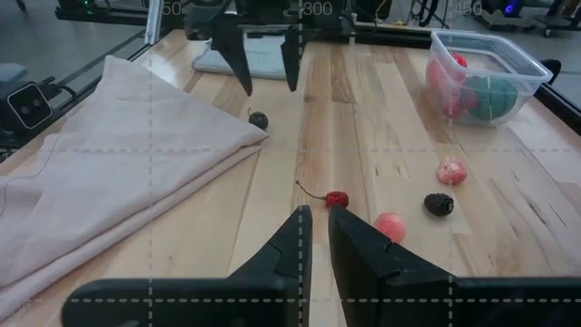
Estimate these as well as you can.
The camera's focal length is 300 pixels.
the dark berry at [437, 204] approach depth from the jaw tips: 0.16 meters
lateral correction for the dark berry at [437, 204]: Right
